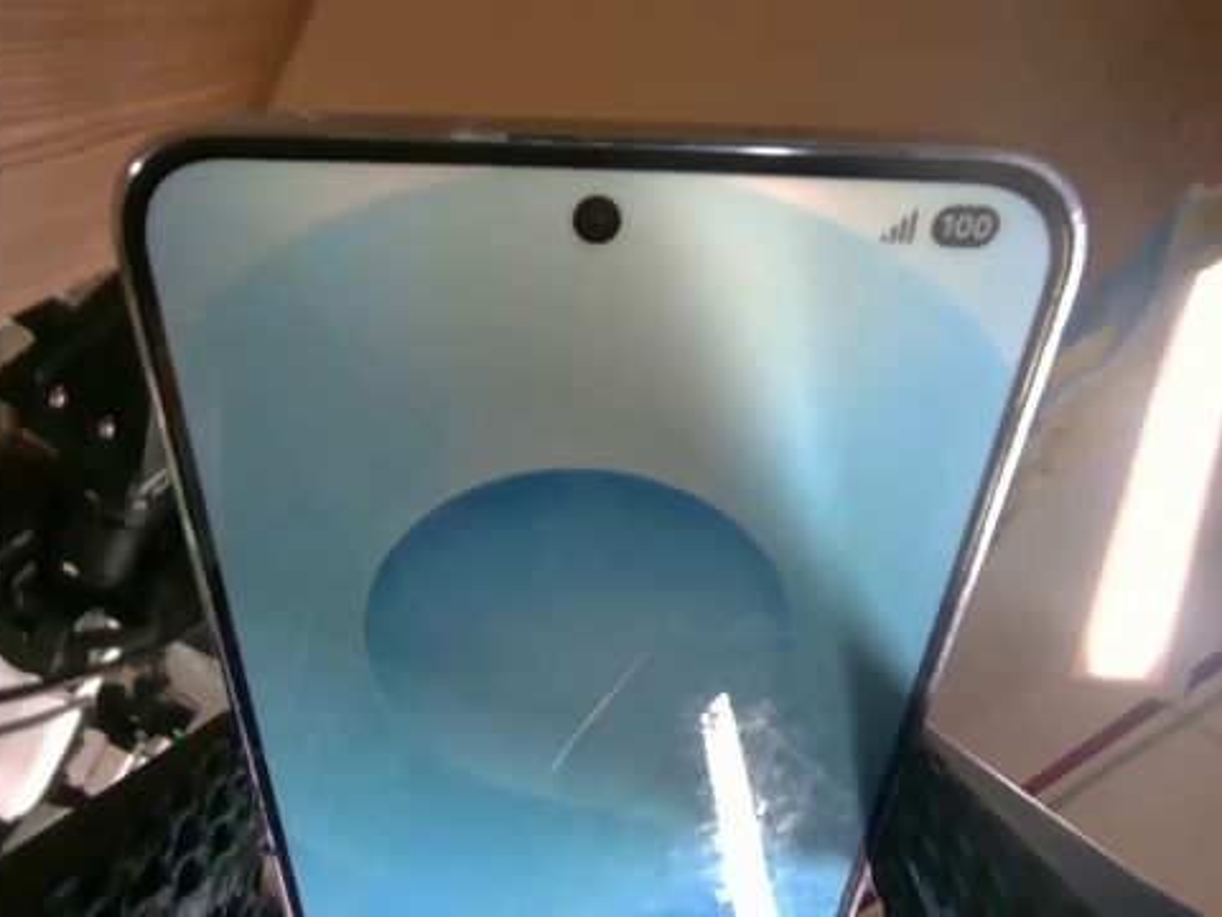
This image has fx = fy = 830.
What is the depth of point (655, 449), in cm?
7.0
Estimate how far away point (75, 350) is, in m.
0.299
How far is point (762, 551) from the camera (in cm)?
7.4
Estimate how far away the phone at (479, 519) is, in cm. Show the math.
Real size ≈ 7.1 cm
Edges: (187, 519), (991, 519)
Size in pixels = 991 - 187 = 804 px
Distance = focal length × real size / size in pixels = 830 × 7.1 / 804 = 7.3 cm
